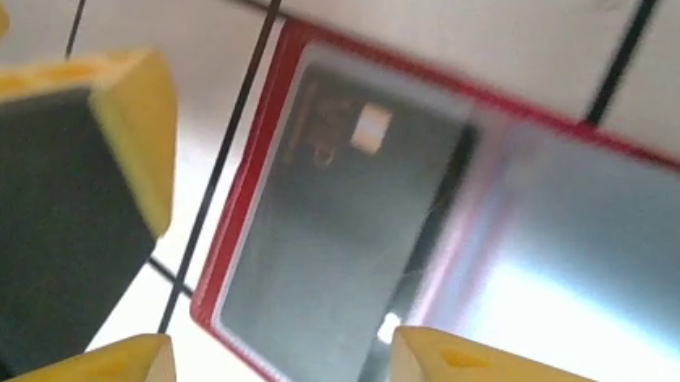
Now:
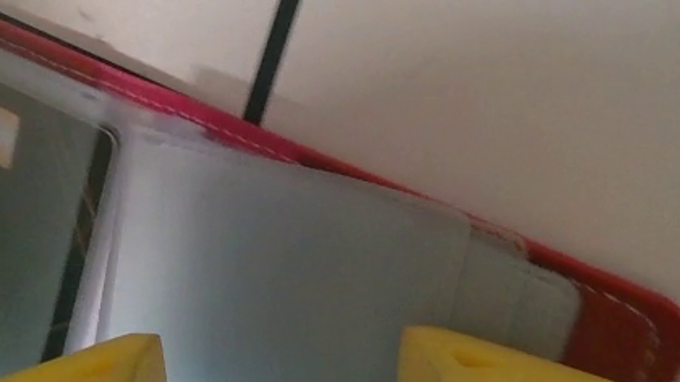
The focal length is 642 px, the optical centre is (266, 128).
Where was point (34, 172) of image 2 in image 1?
[401, 157]
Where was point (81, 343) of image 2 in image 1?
[429, 289]
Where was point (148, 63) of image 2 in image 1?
[496, 83]
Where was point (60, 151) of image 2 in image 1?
[426, 142]
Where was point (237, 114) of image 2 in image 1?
[575, 123]
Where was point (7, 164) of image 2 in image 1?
[374, 151]
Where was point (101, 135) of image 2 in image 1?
[464, 132]
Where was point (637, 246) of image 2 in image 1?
out of view
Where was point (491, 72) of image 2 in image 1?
out of view
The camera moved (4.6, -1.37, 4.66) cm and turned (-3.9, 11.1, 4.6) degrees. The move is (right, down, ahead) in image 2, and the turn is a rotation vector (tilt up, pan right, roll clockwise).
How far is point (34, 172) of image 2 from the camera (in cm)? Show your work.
Same point in image 1: (401, 157)
Lens distortion: small
Without the rotation = (401, 157) rotated by (3.9, -11.1, -4.6) degrees = (275, 107)
Disparity in x = 275 − 34 = 241 px
Pixels from centre = 275 − 266 = 9 px
Depth = (focal length × move right − pixels from centre × move ahead) / disparity = (642 × 4.6 − 9 × 4.66) / 241 = (2953.2 − 41.94) / 241 = 2911.26 / 241 = 12.1 cm
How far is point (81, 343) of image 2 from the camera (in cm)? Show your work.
Same point in image 1: (429, 289)
Lens distortion: small
Without the rotation = (429, 289) rotated by (3.9, -11.1, -4.6) degrees = (310, 231)
Disparity in x = 310 − 81 = 229 px
Pixels from centre = 310 − 266 = 44 px
Depth = (focal length × move right − pixels from centre × move ahead) / disparity = (642 × 4.6 − 44 × 4.66) / 229 = (2953.2 − 205.04) / 229 = 2748.16 / 229 = 12.0 cm
